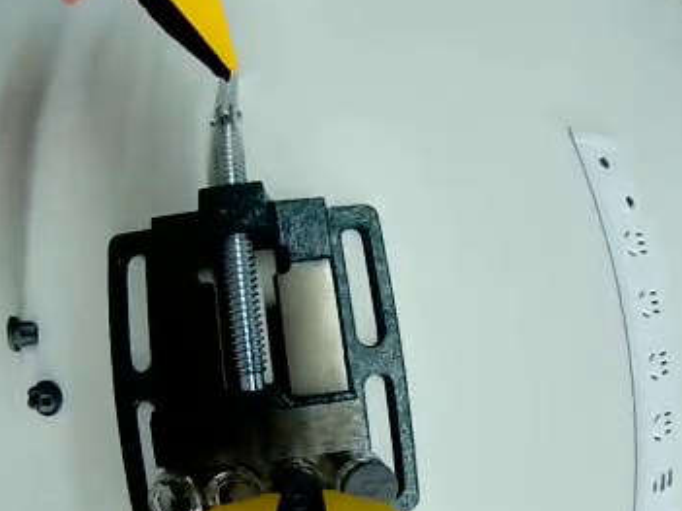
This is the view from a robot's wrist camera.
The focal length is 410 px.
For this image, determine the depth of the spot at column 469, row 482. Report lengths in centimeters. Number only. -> 17.9
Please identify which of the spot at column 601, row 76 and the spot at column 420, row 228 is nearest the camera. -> spot at column 420, row 228
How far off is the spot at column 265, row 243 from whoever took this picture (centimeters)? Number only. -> 17.1
